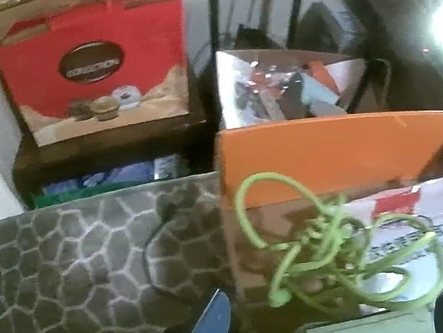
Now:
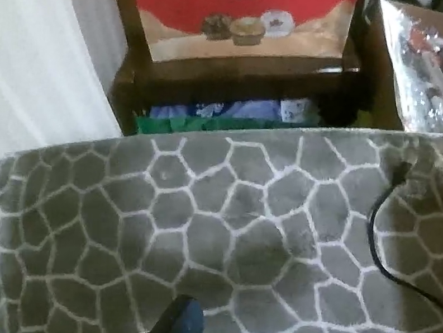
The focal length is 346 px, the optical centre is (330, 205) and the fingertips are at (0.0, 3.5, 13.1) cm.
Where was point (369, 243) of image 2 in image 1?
[144, 268]
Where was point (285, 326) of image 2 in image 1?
[93, 331]
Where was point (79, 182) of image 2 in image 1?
out of view
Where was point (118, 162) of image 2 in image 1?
out of view
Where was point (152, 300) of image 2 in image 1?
[22, 324]
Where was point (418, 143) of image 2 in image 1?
[186, 185]
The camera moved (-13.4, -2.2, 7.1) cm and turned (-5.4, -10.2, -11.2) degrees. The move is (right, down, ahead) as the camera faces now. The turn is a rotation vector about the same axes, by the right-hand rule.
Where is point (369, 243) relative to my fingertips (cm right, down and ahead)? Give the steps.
In image 1: (144, 268)
Lens distortion: too large to triangulate
Depth ≈ 20.7 cm
Right of the camera = (x - centre x) * depth / focal length = (369 - 330) * 20.7 / 346 = 2.3 cm
Down from the camera = (y - centre y) * depth / focal length = (243 - 205) * 20.7 / 346 = 2.3 cm
Offset = (right, down, depth) - fingertips = (2.3, 2.3, 20.7) - (0.0, 3.5, 13.1) = (2.3, -1.2, 7.6) cm
Between the fingers? no
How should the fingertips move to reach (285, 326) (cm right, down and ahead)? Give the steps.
In image 1: (93, 331)
Lens distortion: too large to triangulate
Depth ≈ 17.9 cm
Right of the camera ≈ -2.4 cm
Down from the camera ≈ 6.5 cm
Offset = (right, down, depth) - fingertips = (-2.4, 6.5, 17.9) - (0.0, 3.5, 13.1) = (-2.4, 3.0, 4.8) cm
Between the fingers? no
